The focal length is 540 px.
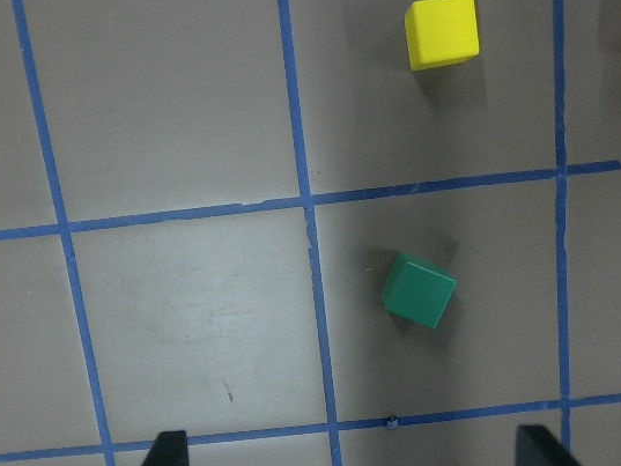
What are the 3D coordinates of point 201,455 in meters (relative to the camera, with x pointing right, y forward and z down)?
(-0.115, 0.559, 0.234)

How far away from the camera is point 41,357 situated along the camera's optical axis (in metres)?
0.54

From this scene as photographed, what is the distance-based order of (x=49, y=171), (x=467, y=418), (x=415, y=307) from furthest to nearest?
1. (x=467, y=418)
2. (x=49, y=171)
3. (x=415, y=307)

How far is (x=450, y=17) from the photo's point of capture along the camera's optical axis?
0.44 meters

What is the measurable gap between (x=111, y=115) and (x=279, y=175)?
164 millimetres

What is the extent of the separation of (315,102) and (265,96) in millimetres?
46

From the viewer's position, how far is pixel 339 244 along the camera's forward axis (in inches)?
20.44

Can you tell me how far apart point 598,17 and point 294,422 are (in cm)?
48.0

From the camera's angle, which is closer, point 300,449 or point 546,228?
point 546,228

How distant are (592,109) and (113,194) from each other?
453 millimetres

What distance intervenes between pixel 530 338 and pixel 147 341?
15.12 inches

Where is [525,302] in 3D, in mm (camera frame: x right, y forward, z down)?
(212, 529, 69)

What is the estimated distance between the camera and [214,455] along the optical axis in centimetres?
55.9

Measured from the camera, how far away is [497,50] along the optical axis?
1.602 ft

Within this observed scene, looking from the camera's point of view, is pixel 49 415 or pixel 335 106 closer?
pixel 335 106

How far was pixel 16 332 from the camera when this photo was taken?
1.758 ft

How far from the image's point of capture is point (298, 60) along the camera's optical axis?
490mm

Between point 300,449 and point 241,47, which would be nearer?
point 241,47

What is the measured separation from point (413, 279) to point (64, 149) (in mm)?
345

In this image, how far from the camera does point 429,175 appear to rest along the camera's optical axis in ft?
1.67

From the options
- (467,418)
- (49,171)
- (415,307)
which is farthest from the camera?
(467,418)

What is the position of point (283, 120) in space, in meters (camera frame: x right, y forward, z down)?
(-0.025, 0.499, -0.104)

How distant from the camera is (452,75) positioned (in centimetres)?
49.2
